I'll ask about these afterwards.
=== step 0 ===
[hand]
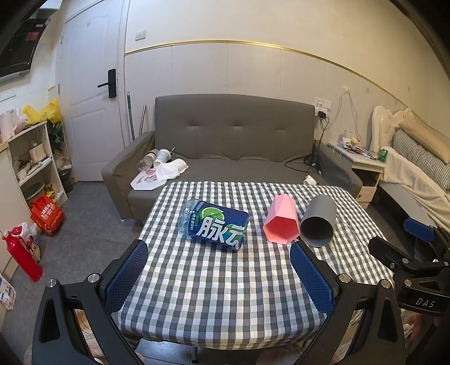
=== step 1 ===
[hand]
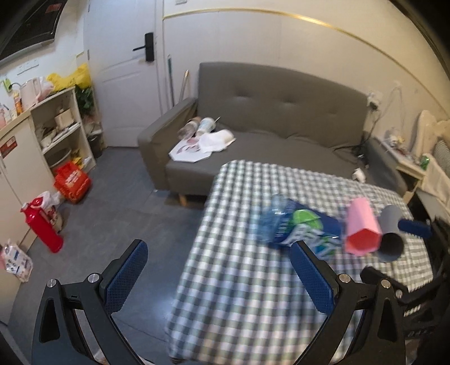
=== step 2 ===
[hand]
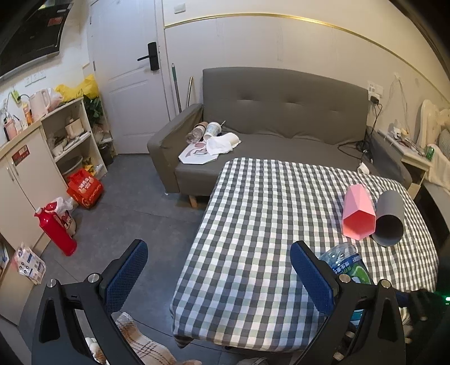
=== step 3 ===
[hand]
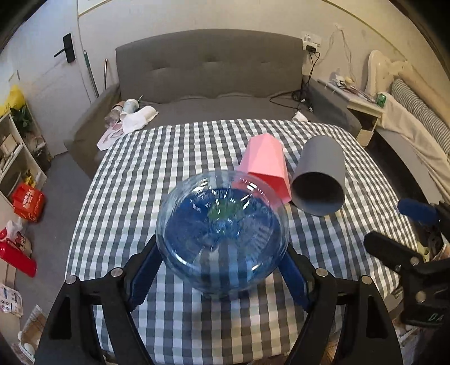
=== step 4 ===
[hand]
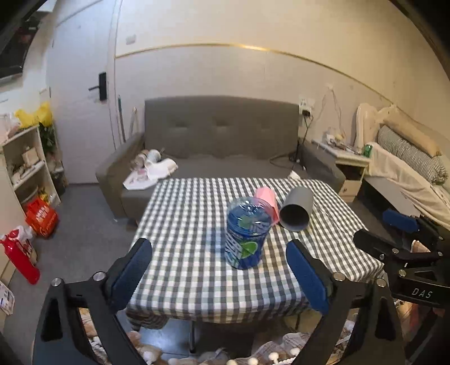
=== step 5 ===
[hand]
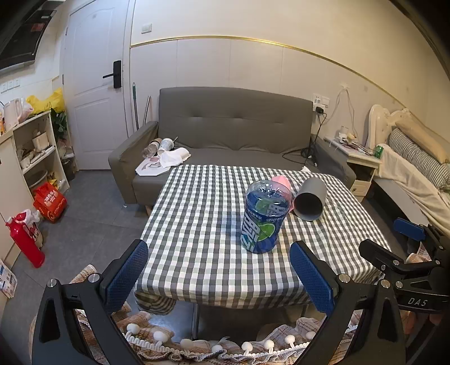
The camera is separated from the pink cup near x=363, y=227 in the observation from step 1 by 0.18 m.
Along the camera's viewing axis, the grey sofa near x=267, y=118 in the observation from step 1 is 0.96 m out.
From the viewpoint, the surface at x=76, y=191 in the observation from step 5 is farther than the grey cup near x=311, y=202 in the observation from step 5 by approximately 0.84 m.
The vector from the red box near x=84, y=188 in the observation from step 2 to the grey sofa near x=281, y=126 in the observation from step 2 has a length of 1.44 m.
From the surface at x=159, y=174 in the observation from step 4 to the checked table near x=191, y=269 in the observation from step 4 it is 0.77 m.
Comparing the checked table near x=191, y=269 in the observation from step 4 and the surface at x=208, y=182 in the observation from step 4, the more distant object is the surface at x=208, y=182 in the observation from step 4.
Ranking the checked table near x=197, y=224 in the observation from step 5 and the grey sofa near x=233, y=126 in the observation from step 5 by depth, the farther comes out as the grey sofa.
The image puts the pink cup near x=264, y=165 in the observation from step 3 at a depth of 0.17 m.
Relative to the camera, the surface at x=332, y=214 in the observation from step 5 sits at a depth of 0.37 m.
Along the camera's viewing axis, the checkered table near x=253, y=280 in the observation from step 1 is 0.20 m out.
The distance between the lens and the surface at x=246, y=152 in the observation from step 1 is 0.84 m.
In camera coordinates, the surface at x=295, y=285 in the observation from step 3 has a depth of 0.07 m.
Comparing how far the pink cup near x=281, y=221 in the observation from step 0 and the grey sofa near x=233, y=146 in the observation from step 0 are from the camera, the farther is the grey sofa.
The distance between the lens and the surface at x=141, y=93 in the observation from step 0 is 1.06 m.
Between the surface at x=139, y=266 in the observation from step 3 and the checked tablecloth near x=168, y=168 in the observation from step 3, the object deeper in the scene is the checked tablecloth near x=168, y=168 in the observation from step 3.
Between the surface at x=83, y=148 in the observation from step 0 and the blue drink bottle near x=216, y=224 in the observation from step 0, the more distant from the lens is the surface at x=83, y=148 in the observation from step 0.
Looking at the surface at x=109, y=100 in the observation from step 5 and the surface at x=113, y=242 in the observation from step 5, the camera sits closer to the surface at x=113, y=242 in the observation from step 5.
